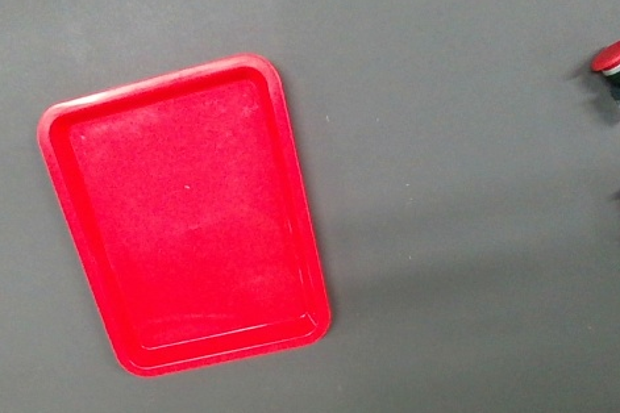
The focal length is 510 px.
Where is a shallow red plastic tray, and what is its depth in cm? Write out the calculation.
Position in the image: (177, 174)
Opposite edges: (151, 79), (225, 359)
Size in pixels = √((225 − 151)² + (359 − 79)²) = 290 px
True size ≈ 32.9 cm
Depth = focal length × true size / size in pixels = 510 × 32.9 / 290 = 57.9 cm
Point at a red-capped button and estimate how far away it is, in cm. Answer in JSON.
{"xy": [612, 55], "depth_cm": 50.1}
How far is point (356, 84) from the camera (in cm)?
54.2
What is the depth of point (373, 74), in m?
0.538
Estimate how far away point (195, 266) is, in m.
0.610
